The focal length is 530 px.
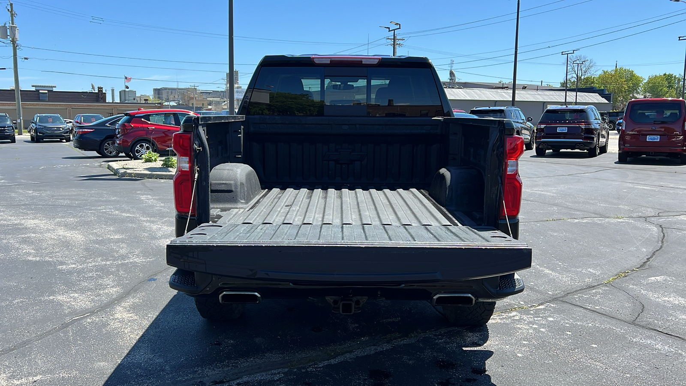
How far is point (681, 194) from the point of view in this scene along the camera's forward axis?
10.8 meters

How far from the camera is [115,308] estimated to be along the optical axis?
4535 millimetres

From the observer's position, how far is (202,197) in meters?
3.58

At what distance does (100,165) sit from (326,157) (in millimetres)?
13179

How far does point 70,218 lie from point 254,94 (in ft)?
15.2

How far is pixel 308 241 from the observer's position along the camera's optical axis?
2.88 m

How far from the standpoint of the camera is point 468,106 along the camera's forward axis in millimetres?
67750

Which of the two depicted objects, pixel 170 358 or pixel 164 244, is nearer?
pixel 170 358

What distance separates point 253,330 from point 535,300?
8.40 ft

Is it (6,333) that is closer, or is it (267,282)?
(267,282)

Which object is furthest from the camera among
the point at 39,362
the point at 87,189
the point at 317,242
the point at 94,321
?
the point at 87,189

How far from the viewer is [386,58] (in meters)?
5.05

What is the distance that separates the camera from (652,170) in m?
15.1

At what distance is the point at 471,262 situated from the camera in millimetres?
2809

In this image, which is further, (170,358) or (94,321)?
(94,321)

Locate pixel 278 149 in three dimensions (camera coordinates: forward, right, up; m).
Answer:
(5.15, -0.63, 0.43)

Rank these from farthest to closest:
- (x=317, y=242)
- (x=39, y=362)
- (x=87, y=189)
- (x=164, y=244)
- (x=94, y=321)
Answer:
1. (x=87, y=189)
2. (x=164, y=244)
3. (x=94, y=321)
4. (x=39, y=362)
5. (x=317, y=242)

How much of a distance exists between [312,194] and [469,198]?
55.9 inches

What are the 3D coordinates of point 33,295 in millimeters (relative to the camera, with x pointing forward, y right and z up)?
(4773, -2800, -929)

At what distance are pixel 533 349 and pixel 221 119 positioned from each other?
2.89 meters

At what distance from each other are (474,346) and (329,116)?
255cm

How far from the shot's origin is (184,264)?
2852 mm

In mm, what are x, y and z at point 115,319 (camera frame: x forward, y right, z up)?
(4293, -1848, -1031)
